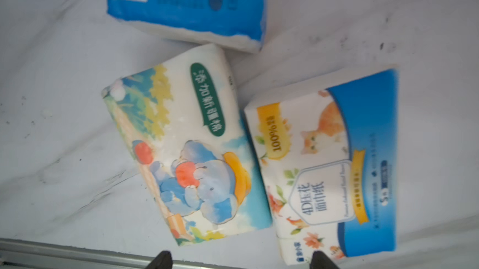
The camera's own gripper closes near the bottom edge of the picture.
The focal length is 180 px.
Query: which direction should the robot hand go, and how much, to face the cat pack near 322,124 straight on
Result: right 5.0 cm / up 5.4 cm
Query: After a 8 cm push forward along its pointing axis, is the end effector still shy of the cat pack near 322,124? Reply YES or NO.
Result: NO
